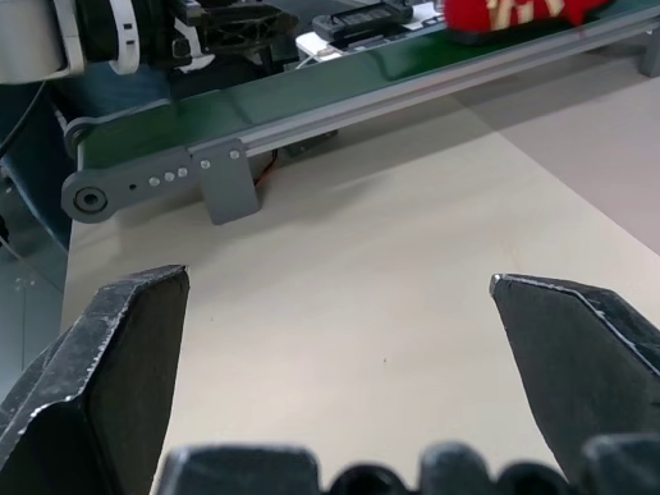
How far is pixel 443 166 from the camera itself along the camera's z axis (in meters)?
0.43

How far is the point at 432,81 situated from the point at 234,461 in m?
0.39

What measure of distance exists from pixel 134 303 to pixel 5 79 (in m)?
0.31

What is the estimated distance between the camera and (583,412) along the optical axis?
7.6 centimetres

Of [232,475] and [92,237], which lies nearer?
[232,475]

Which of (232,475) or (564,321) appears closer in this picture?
(232,475)

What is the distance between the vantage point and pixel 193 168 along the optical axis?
1.203ft

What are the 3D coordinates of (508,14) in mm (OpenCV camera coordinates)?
(140, -184, 405)

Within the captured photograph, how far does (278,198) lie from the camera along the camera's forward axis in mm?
429

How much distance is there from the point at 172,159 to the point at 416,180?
0.20 m

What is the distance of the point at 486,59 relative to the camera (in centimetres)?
40.8

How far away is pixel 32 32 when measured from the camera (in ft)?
0.98

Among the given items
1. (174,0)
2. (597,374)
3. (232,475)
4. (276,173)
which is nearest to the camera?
(232,475)

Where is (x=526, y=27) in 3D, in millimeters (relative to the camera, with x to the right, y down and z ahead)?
(161, -180, 421)

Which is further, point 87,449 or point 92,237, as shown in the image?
point 92,237

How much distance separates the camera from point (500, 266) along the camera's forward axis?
1.106 ft

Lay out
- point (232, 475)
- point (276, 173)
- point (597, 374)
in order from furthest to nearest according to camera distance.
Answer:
point (276, 173)
point (597, 374)
point (232, 475)

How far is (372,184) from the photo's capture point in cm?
42.8

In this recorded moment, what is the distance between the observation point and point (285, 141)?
0.38 metres

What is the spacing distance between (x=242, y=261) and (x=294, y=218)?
0.06 meters

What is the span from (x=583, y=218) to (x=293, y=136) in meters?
0.22

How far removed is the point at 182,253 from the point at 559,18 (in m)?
0.36

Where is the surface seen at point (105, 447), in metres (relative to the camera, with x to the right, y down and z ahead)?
(-0.028, 0.025, 0.060)
